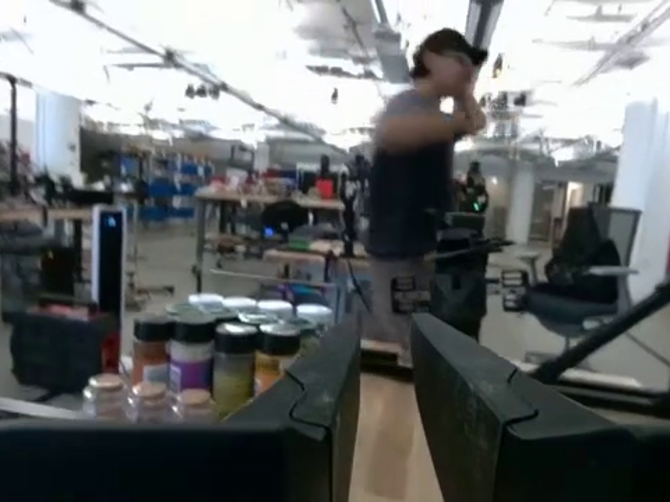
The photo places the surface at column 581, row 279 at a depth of 9.3 feet.
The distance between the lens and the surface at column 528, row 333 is 12.1 feet.
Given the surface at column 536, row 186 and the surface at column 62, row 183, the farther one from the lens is the surface at column 536, row 186.
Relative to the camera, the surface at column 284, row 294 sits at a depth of 8.3 feet.
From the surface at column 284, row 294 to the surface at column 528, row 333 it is 7.4 feet.
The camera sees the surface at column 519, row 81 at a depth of 16.2 feet.
